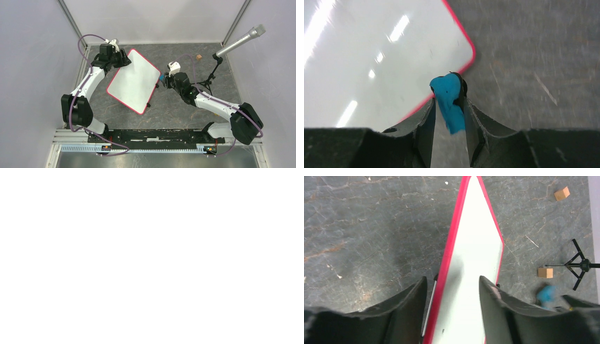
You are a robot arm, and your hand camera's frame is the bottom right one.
Check: the whiteboard located at column 475, row 246 lies to the left of the end effector? No.
fingertips to the whiteboard located at column 475, row 246, forward component along the approach axis only? 4.6 centimeters.
